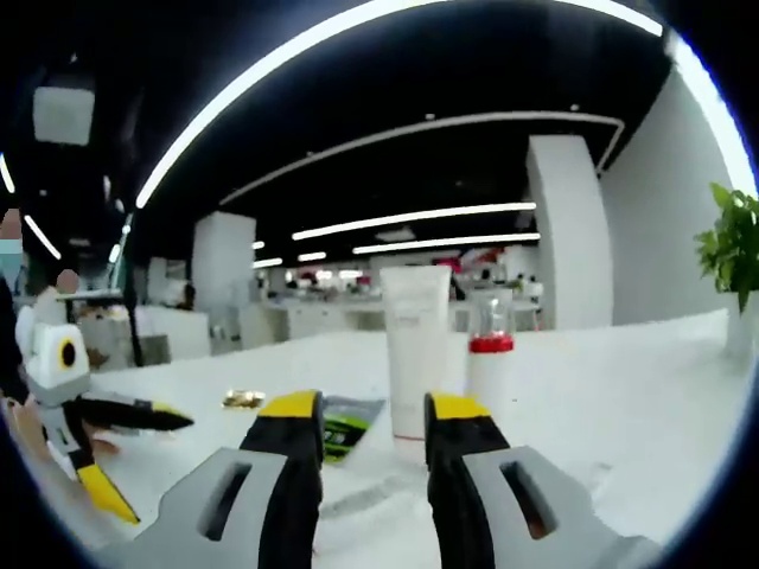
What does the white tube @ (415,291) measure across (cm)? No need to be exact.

5 centimetres.

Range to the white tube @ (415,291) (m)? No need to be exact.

0.21 metres.

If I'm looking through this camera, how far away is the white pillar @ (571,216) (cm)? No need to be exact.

180 centimetres.

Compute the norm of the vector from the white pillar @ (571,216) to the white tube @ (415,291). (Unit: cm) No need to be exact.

250 centimetres.

